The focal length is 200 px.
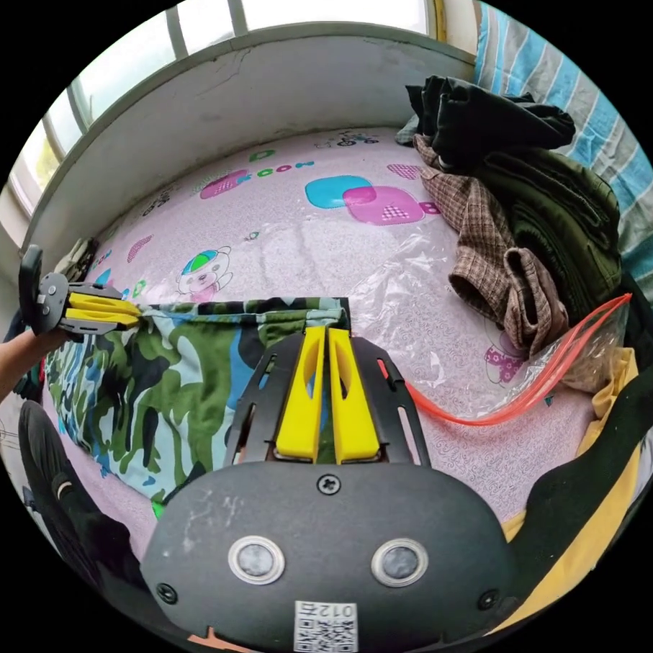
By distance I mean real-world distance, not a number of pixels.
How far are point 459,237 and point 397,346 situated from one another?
0.700ft

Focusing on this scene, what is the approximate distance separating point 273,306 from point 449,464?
0.966 feet

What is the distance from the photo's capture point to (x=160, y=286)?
33.1cm

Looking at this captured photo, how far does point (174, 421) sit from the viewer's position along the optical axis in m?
0.214

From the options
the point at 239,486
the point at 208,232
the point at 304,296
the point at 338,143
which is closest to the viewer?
the point at 239,486

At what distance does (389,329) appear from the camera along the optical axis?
0.812 feet

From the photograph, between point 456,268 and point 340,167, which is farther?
point 340,167

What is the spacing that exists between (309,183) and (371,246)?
253mm

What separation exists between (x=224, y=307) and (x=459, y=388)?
12.95 inches

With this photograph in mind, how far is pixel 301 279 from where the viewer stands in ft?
0.958

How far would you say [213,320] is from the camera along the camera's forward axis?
0.252 m

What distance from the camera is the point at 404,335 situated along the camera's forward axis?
0.795 feet

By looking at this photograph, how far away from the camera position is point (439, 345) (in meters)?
0.231

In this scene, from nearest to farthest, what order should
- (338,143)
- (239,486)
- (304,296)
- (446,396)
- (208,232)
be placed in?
(239,486), (446,396), (304,296), (208,232), (338,143)

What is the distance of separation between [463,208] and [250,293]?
14.80 inches

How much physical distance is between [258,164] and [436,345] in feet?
2.273

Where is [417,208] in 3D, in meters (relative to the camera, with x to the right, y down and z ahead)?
(0.182, -0.234, 0.338)

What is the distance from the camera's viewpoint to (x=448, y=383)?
0.211 meters

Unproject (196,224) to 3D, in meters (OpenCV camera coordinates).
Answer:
(-0.321, -0.251, 0.399)

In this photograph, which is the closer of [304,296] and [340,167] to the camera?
[304,296]

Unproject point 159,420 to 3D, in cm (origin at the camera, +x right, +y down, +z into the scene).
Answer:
(-24.4, 13.7, 21.6)

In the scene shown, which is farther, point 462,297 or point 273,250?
point 273,250

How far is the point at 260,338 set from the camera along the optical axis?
0.245 meters
